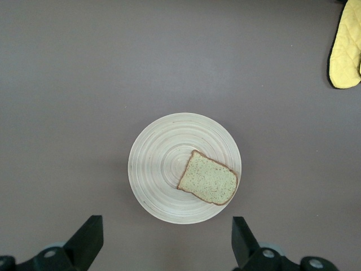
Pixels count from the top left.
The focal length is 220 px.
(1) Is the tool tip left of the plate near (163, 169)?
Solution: No.
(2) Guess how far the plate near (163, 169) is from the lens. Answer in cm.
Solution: 60.0
